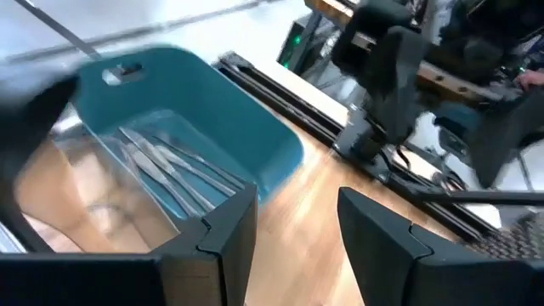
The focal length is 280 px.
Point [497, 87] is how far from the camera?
0.214 meters

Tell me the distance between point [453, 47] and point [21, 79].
0.323 meters

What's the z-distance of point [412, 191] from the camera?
0.555 meters

